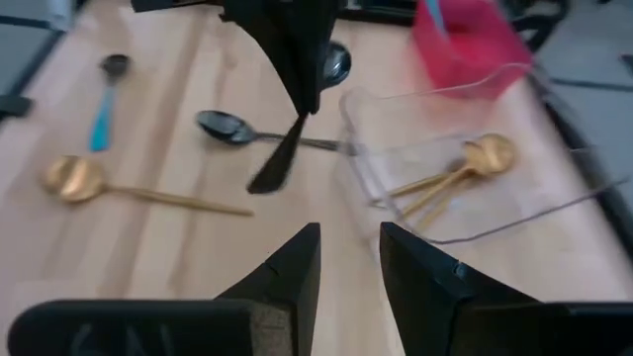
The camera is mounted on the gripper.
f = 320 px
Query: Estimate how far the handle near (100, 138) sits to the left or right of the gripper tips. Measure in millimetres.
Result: 256 millimetres left
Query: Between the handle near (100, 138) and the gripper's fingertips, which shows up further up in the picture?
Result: the handle near (100, 138)
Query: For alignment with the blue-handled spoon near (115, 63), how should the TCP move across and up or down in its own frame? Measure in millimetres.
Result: 276 millimetres left / 52 millimetres up
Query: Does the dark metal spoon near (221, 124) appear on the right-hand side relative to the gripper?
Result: no
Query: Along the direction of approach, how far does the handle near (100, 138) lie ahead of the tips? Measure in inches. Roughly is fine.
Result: 10 inches
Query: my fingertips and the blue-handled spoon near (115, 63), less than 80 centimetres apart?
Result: yes
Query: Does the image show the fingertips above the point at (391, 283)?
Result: yes
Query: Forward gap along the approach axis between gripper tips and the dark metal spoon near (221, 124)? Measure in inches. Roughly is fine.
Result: 11 inches
